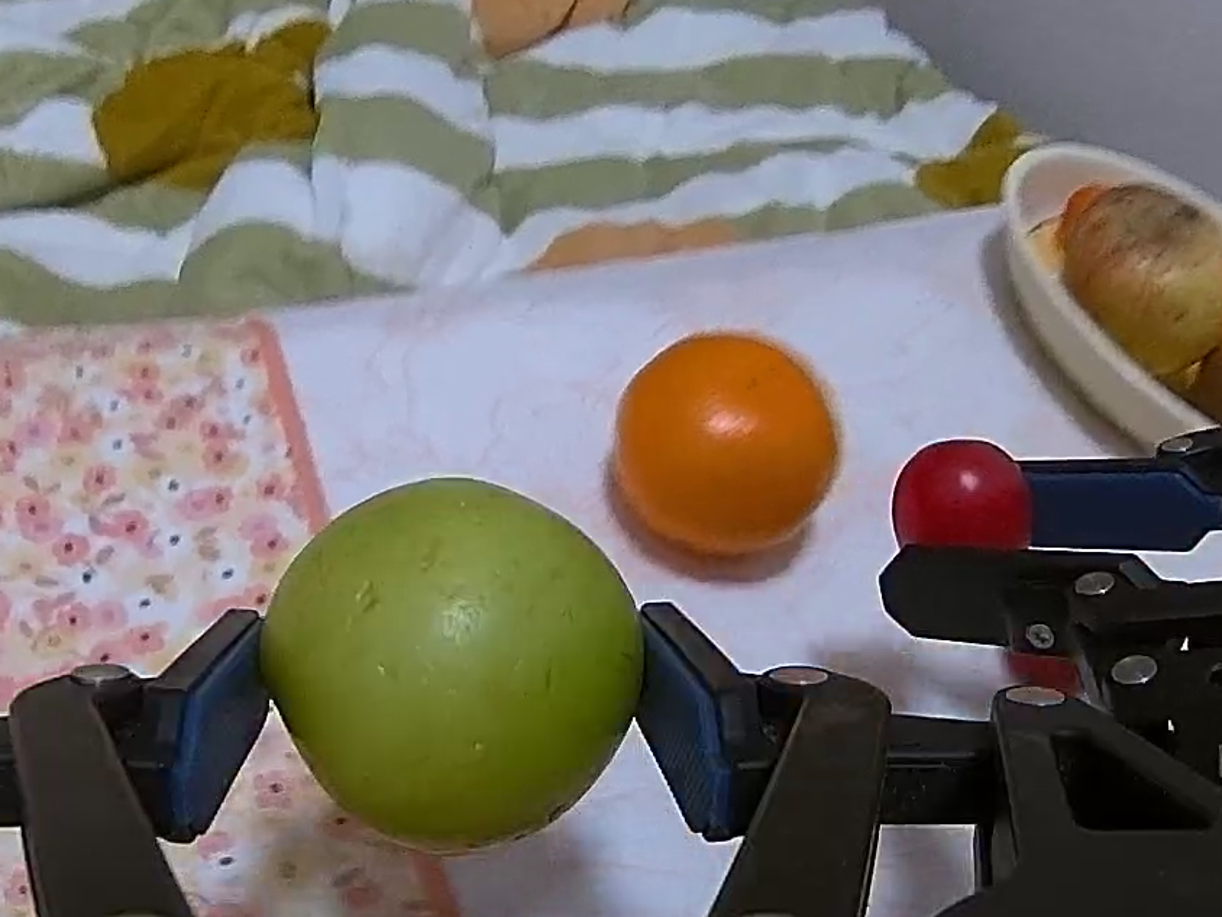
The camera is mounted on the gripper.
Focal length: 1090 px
<question>From the camera's view, would pushing the green apple @ column 449, row 648 on its left side make it slide toward the orange @ column 723, row 432?
a) no
b) yes</question>
<answer>b</answer>
<question>Would cropping away the right half of this picture keep the part of the white bowl @ column 1035, row 190 in view?
a) no
b) yes</question>
<answer>a</answer>
<question>If I put my fingers on the left side of the green apple @ column 449, row 648, from the camera's view, are they between the green apple @ column 449, row 648 and the orange @ column 723, row 432?
a) yes
b) no</question>
<answer>b</answer>
<question>Suppose scene points in front of the lens get negative z values. Which object's z is the maximum of the two, the green apple @ column 449, row 648 or the orange @ column 723, row 432?
a) the orange
b) the green apple</question>
<answer>b</answer>
